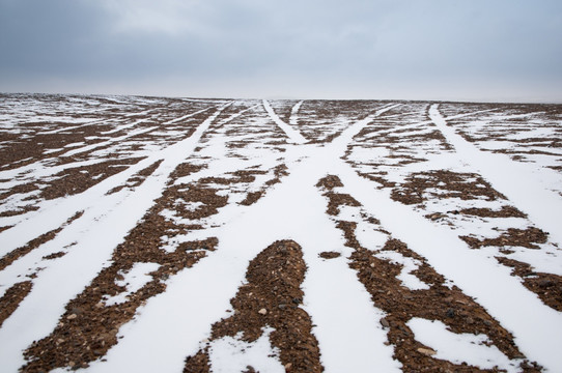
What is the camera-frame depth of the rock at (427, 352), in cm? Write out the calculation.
Edges: (416, 348), (436, 354)
Real span across the line of sight ≈ 25.7 cm
Span in the image = √((436 − 416)² + (354 − 348)²) = 21 px
Focal length ≈ 320 px
Depth = focal length × real span / span in the image = 320 × 25.7 / 21 = 391.6 cm
